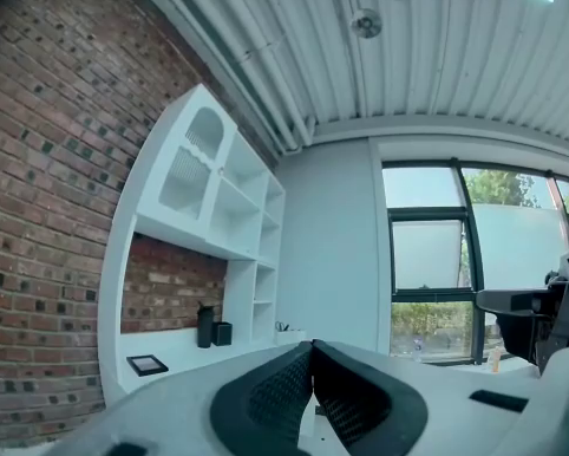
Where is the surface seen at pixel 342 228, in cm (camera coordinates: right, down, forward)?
(50.5, -0.1, 150.1)

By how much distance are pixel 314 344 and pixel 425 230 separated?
200.9 cm

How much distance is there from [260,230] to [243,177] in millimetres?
454

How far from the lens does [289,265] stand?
5.101 feet

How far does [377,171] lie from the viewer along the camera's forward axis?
1584 mm

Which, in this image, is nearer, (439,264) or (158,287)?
(158,287)

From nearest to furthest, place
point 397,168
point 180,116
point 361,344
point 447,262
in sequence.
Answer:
point 180,116 → point 361,344 → point 447,262 → point 397,168

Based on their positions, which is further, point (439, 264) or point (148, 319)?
point (439, 264)

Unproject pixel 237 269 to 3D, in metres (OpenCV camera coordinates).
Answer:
(-0.295, 0.257, 1.088)

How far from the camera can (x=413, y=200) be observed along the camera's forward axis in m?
1.643

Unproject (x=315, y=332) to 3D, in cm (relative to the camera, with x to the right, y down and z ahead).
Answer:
(23.6, 82.6, 124.9)

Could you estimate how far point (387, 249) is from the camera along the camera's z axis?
1.293 meters

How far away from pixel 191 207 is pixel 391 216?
172.2cm

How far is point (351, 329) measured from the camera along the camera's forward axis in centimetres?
116.4

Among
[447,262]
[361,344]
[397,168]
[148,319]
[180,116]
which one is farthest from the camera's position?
[397,168]

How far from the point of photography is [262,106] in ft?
4.721

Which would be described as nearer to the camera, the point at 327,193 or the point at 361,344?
the point at 361,344

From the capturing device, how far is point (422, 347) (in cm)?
111.3

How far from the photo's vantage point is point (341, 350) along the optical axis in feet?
0.277

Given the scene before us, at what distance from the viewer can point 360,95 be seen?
1.502m

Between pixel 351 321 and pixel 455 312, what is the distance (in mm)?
1071

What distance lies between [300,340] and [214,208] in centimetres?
93.3

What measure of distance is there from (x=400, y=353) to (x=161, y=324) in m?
1.849
